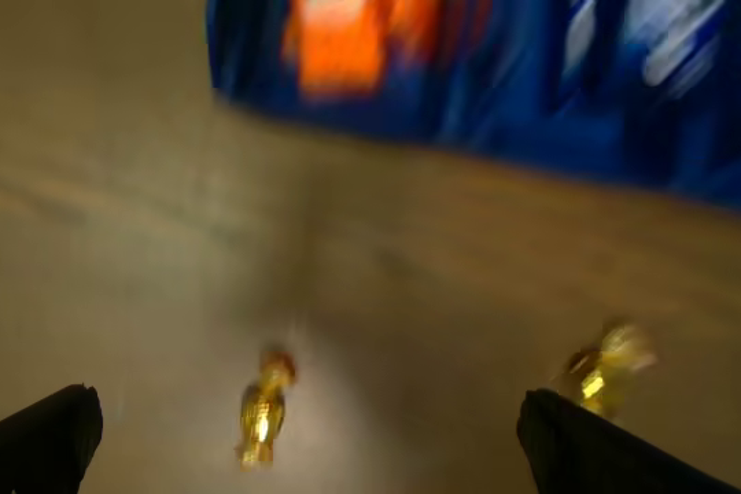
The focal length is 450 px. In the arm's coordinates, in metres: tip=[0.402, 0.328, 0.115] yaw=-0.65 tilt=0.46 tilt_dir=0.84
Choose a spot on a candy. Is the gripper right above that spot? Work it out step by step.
Candy: at (262, 409)
Going straight down, the gripper lands at: (308, 303)
Error right in the picture ≈ -0.021 m
Error up in the picture ≈ -0.051 m
Picture right, in the arm's axes = (cos(yaw), sin(yaw)) = (cos(-0.65), sin(-0.65)) = (0.796, -0.605)
Picture up, in the arm's axes = (-sin(yaw), cos(yaw)) = (0.605, 0.796)
Move = error right × picture right + error up × picture up = -0.021 × (0.796, -0.605) + (-0.051) × (0.605, 0.796) = (-0.048, -0.028) m
Target = tip + move = (0.402, 0.328) + (-0.048, -0.028) = (0.354, 0.300) m
Length of the move = √((-0.048)² + (-0.028)²) = 0.056 m
Lined up (within 0.02 m)? 0.056 ≥ 0.02, so no
